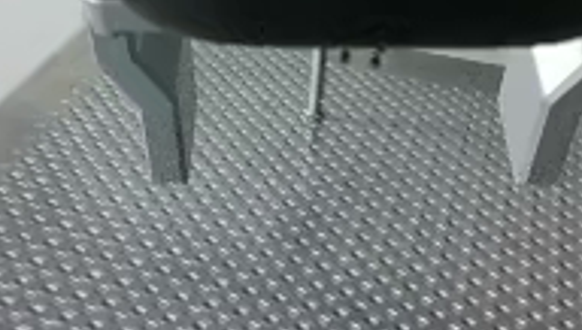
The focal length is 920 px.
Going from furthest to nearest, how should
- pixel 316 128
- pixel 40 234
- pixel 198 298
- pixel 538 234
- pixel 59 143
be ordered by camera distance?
pixel 316 128, pixel 59 143, pixel 538 234, pixel 40 234, pixel 198 298

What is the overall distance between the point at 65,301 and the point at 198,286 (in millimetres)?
84

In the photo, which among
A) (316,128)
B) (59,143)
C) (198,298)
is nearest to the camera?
(198,298)

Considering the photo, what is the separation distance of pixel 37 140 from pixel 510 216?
368 millimetres

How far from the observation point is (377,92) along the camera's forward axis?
0.829m

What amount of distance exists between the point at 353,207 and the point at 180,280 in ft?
0.488

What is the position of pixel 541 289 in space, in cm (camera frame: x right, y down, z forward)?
(16.8, 8.3, 62.5)

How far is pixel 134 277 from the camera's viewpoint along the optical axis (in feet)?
1.977

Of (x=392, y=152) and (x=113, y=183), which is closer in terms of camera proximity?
(x=113, y=183)

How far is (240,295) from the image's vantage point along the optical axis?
0.599 m

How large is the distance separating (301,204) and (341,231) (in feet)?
0.133

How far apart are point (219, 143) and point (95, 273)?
177 millimetres

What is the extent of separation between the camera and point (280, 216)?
667 millimetres

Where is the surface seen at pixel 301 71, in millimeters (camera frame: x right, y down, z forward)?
(10, -87, 849)

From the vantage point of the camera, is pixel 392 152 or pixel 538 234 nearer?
pixel 538 234

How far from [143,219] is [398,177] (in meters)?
0.202

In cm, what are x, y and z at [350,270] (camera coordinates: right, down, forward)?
(4.0, 7.1, 62.6)

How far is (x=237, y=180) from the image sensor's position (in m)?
0.701

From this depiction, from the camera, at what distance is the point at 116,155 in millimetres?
714

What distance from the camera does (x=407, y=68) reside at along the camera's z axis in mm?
870

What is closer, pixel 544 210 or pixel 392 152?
pixel 544 210

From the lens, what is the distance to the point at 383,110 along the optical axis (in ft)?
2.633

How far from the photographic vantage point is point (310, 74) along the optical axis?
0.846 m
